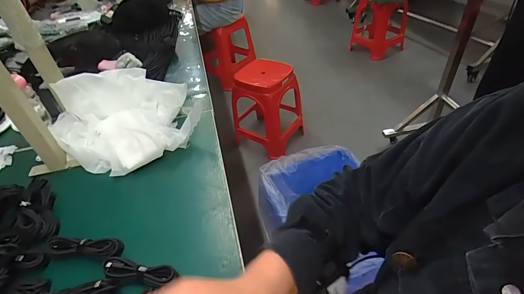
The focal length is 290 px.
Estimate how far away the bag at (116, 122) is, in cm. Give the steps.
Endpoints: (49, 126), (196, 126)
Actual size ≈ 31.5 cm
Apparent size = 196 − 49 = 147 px
Depth = focal length × actual size / apparent size = 290 × 31.5 / 147 = 62.1 cm
